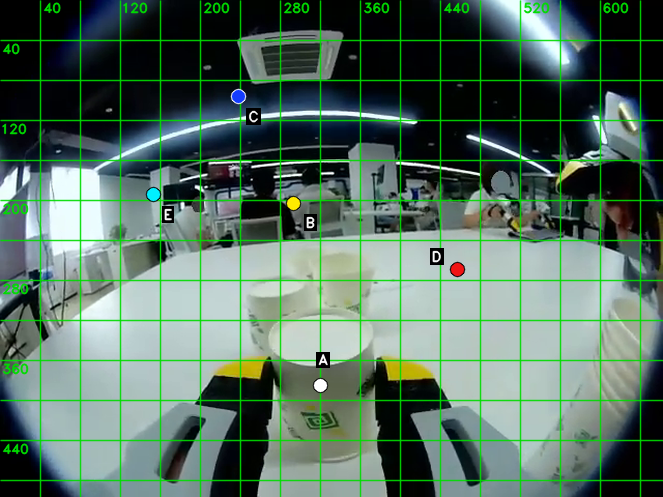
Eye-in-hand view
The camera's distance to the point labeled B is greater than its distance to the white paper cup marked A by 219 cm.
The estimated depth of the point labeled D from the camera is 43 cm.
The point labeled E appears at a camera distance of 483 cm.
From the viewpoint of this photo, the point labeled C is 233 cm away.
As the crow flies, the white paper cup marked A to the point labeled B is 232 cm.
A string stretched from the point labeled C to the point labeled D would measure 344 cm.
